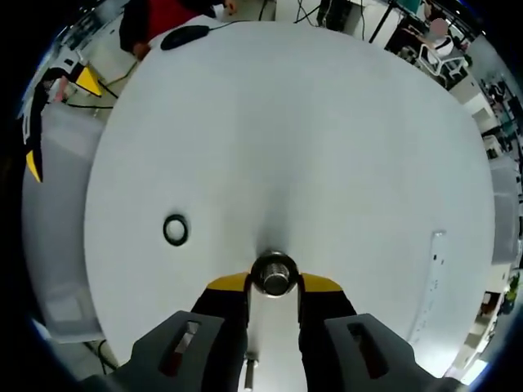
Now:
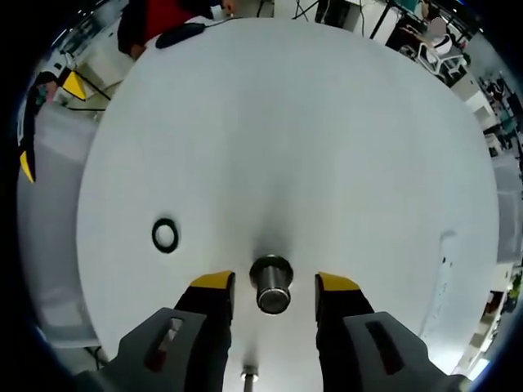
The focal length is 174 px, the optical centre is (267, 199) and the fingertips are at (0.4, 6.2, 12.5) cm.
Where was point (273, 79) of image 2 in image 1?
[274, 84]
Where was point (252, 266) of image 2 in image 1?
[257, 260]
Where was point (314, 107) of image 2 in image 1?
[312, 112]
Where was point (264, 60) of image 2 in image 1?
[265, 64]
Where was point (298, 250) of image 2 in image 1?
[297, 245]
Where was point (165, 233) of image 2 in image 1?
[175, 228]
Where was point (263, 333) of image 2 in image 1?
[264, 320]
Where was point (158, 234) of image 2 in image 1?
[168, 229]
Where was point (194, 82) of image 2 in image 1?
[199, 85]
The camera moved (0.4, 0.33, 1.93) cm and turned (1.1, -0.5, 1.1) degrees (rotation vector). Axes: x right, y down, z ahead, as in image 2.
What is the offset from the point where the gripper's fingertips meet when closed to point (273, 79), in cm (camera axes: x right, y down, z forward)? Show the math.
Match in image 1: (274, 84)
Lens distortion: too large to triangulate
Depth by eye ~ 17.9 cm
Right of the camera ~ 0.7 cm
Down from the camera ~ -15.0 cm
From the fingertips = (right, down, depth) - fingertips = (0.7, -15.0, 17.9) - (0.4, 6.2, 12.5) = (0.3, -21.2, 5.4) cm
Is that point where the fingertips would close? no
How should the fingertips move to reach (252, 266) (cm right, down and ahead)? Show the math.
Match in image 1: (257, 260)
Lens distortion: small
Corrected for the turn = (257, 260) rotated by (-1.1, 0.5, -1.1) degrees = (260, 264)
Shift in x = 260 - 252 = 8 px, too small to triangulate
Depth by eye ~ 13.9 cm
Right of the camera ~ -1.3 cm
Down from the camera ~ 5.7 cm
From the fingertips = (right, down, depth) - fingertips = (-1.3, 5.7, 13.9) - (0.4, 6.2, 12.5) = (-1.7, -0.5, 1.4) cm
Is that point where the fingertips would close? maybe
